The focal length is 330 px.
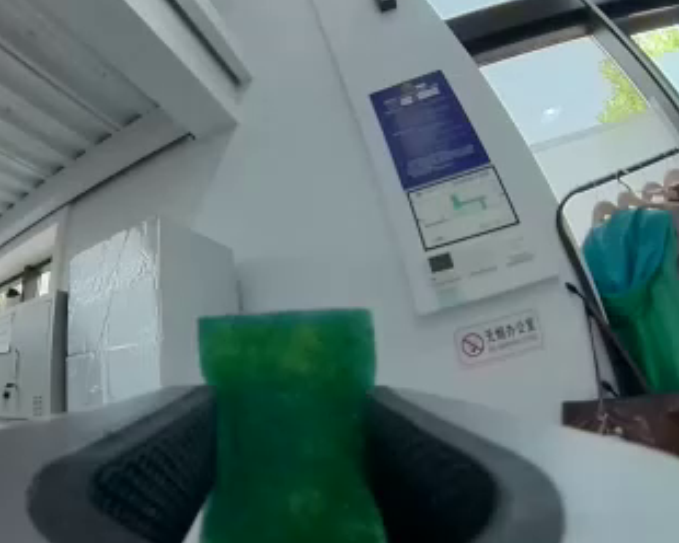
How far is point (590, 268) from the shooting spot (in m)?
0.856

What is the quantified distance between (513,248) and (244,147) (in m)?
1.129

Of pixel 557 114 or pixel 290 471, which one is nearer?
pixel 290 471

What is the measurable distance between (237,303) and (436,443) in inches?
41.63

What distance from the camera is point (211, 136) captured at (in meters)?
1.435

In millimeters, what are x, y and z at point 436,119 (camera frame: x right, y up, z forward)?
(359, 530, 1096)

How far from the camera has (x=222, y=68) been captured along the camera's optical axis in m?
1.371

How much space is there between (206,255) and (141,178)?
950 millimetres

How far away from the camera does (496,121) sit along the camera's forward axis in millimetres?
1035

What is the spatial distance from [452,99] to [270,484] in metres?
1.287

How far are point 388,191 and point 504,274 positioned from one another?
0.445 metres

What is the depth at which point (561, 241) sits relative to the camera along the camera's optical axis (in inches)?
35.46

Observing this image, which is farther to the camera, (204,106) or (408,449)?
(204,106)

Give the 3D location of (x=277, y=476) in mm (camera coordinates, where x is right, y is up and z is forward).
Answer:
(-19, -70, 104)

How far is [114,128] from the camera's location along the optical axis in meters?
1.493

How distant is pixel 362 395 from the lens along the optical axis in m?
0.115

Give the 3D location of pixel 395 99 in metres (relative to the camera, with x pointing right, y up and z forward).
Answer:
(0.228, 0.647, 1.164)

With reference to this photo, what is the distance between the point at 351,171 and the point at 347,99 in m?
0.354

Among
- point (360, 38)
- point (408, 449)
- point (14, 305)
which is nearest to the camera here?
point (408, 449)

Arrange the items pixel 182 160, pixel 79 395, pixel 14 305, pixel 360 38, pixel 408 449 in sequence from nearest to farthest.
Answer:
pixel 408 449 < pixel 79 395 < pixel 14 305 < pixel 360 38 < pixel 182 160

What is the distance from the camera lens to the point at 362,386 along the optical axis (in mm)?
116

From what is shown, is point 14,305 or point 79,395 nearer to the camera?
point 79,395

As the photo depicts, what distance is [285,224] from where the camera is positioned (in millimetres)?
1205
